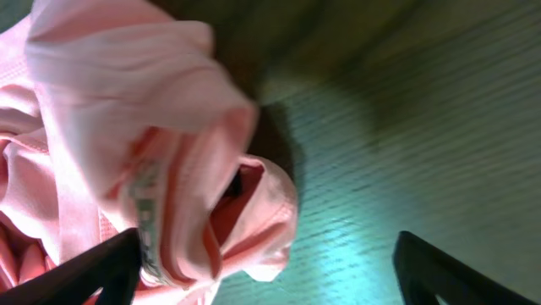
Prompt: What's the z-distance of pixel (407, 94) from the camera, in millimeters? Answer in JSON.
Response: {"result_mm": 112}

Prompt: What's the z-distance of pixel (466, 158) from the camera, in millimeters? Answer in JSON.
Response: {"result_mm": 117}

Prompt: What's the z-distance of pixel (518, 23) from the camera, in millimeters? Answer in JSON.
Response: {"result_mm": 99}

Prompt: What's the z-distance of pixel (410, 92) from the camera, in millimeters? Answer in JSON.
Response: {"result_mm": 111}

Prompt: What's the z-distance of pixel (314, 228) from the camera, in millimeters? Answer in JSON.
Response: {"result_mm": 138}

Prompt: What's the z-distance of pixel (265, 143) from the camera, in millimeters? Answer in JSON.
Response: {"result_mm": 127}

